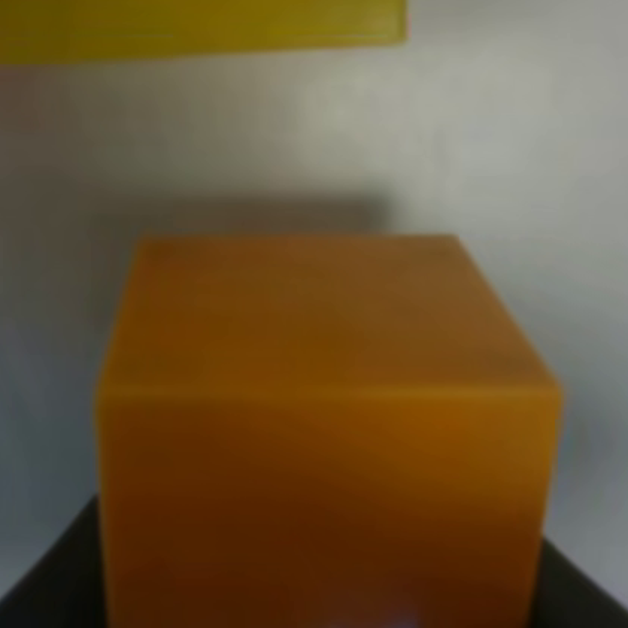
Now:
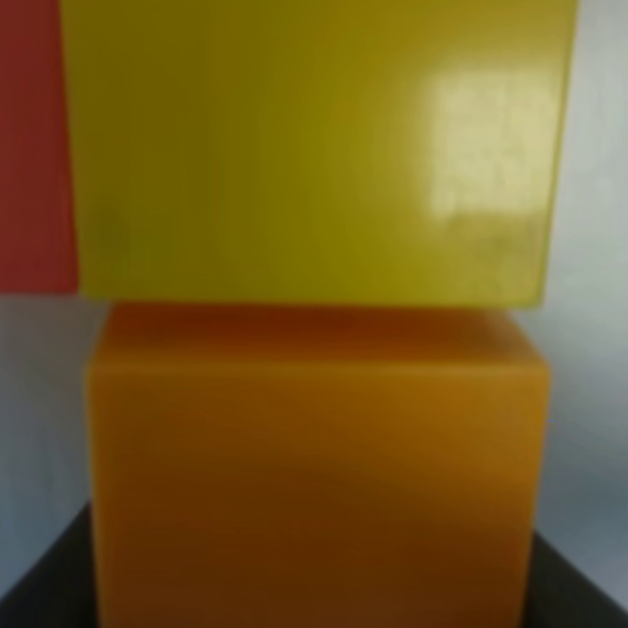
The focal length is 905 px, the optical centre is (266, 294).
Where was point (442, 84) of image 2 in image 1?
out of view
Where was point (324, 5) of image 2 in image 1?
out of view
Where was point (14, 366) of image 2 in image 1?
out of view
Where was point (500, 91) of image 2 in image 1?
out of view
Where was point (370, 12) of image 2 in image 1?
out of view
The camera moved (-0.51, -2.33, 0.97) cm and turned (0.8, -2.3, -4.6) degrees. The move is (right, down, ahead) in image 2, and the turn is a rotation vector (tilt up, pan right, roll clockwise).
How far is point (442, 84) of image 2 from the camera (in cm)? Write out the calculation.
In image 1: out of view, so can't triangulate
Estimated depth ≈ 7.2 cm
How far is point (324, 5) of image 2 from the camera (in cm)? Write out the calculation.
In image 1: out of view, so can't triangulate
Estimated depth ≈ 7.0 cm
